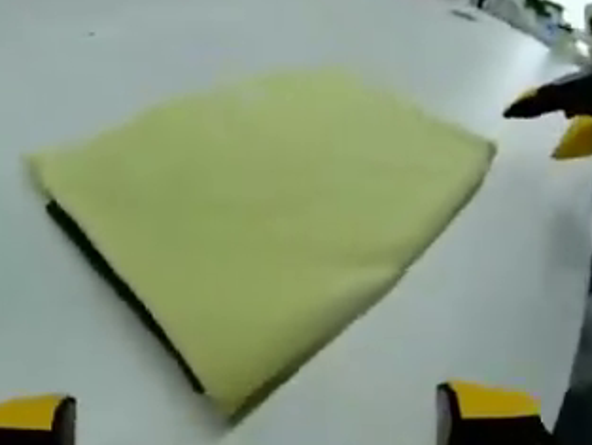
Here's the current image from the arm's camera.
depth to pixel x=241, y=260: 218mm
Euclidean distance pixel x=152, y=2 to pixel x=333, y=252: 542mm
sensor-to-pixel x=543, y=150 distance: 468mm
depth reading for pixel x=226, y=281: 205mm
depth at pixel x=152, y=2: 548mm
